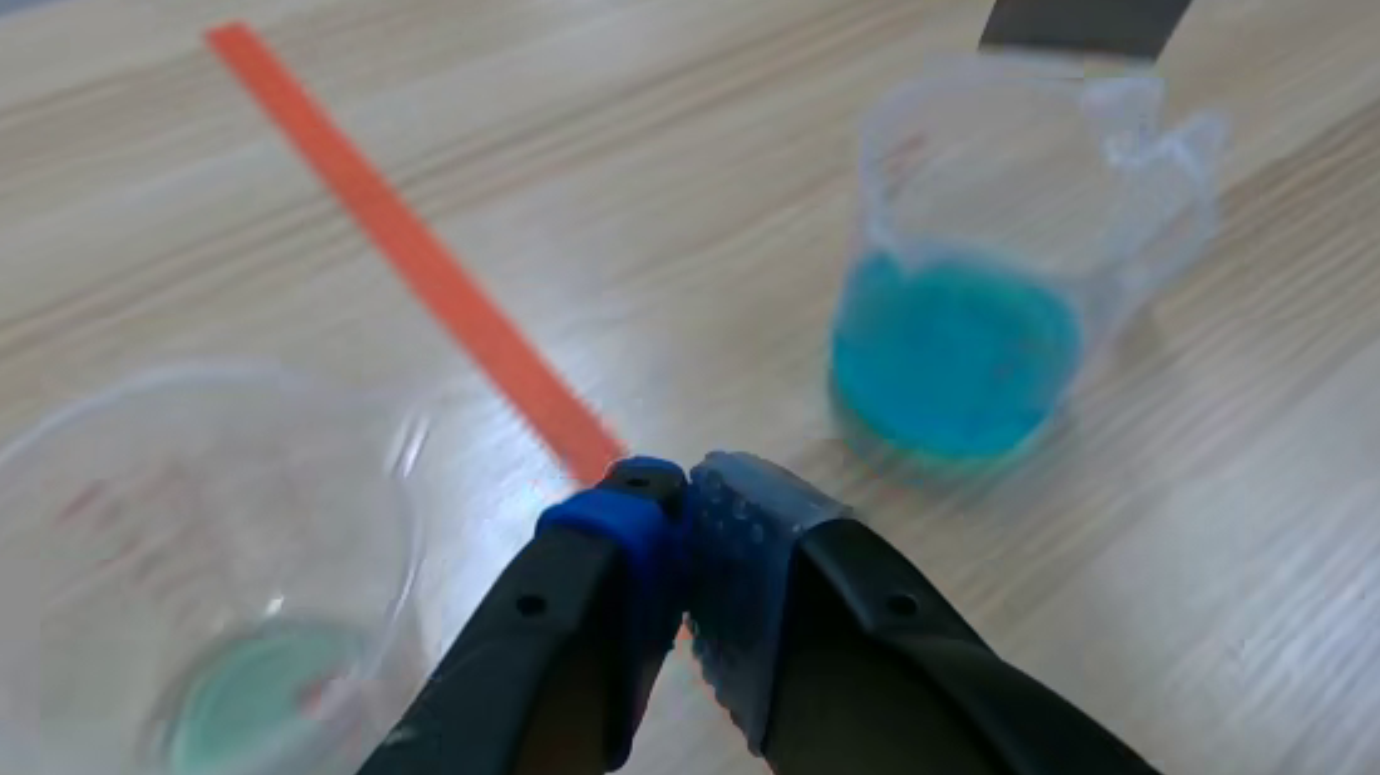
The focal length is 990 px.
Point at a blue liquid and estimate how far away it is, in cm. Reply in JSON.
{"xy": [957, 352], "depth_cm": 27.8}
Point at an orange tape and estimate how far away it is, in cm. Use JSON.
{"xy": [565, 425], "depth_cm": 31.5}
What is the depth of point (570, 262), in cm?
36.2
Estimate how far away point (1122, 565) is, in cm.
29.0
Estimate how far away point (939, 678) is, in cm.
7.5
